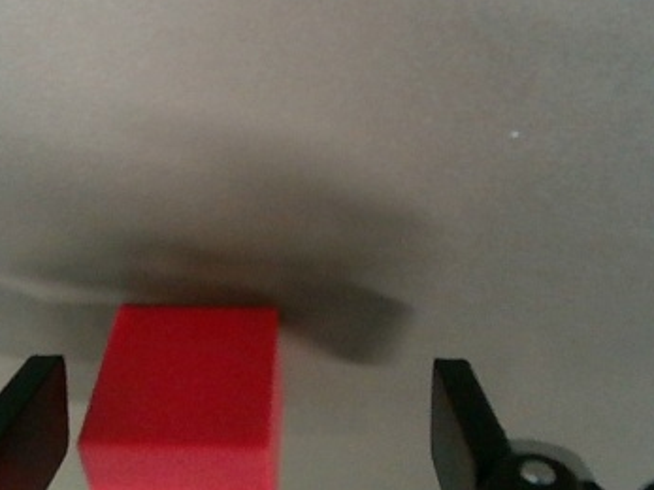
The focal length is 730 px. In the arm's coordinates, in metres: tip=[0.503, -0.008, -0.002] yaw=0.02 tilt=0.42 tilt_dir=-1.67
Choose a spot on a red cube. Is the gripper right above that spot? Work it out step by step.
Red cube: at (181, 426)
Where the gripper would land: (248, 414)
Offset right in the image ≈ -0.008 m
Offset up in the image ≈ 0.025 m
Image right, in the arm's axes = (cos(yaw), sin(yaw)) = (cos(0.02), sin(0.02)) = (1.000, 0.020)
Image up, in the arm's axes = (-sin(yaw), cos(yaw)) = (-0.020, 1.000)
Move = offset right × image right + offset up × image up = -0.008 × (1.000, 0.020) + 0.025 × (-0.020, 1.000) = (-0.009, 0.025) m
New position = tip + move = (0.503, -0.008) + (-0.009, 0.025) = (0.494, 0.017) m
Length of the move = √((-0.009)² + 0.025²) = 0.027 m
Lined up (within 0.02 m)? 0.027 ≥ 0.02, so no
